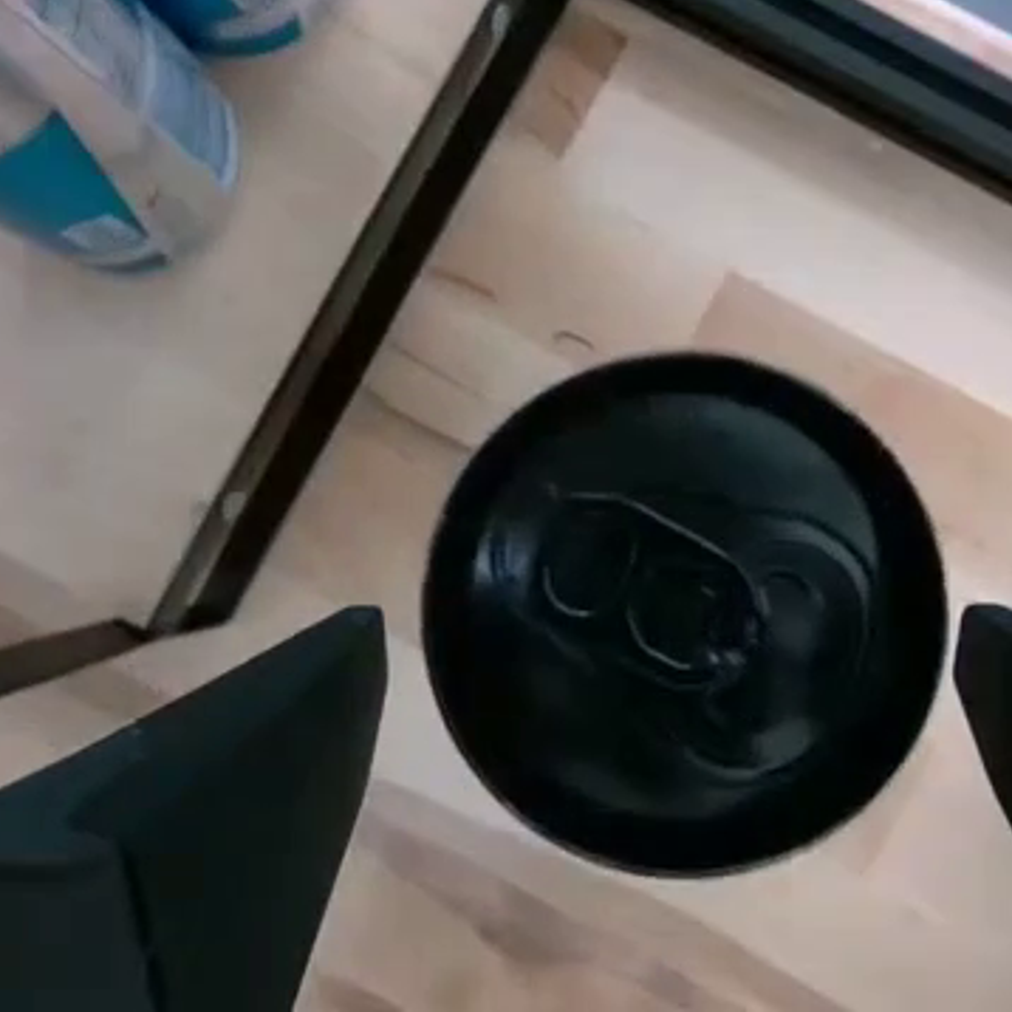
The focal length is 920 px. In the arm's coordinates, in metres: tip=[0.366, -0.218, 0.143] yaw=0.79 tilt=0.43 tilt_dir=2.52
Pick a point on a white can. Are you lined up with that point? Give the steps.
White can: pixel (29, 103)
Where the gripper would land: (693, 649)
Gap right in the picture ≈ -0.099 m
Gap up in the picture ≈ 0.079 m
Picture right, in the arm's axes = (cos(yaw), sin(yaw)) = (cos(0.79), sin(0.79)) = (0.704, 0.710)
Picture up, in the arm's axes = (-sin(yaw), cos(yaw)) = (-0.710, 0.704)
Move = gap right × picture right + gap up × picture up = -0.099 × (0.704, 0.710) + 0.079 × (-0.710, 0.704) = (-0.126, -0.015) m
Target = tip + move = (0.366, -0.218) + (-0.126, -0.015) = (0.240, -0.233) m
Length of the move = √((-0.126)² + (-0.015)²) = 0.127 m
Lined up (within 0.02 m)? 0.127 ≥ 0.02, so no
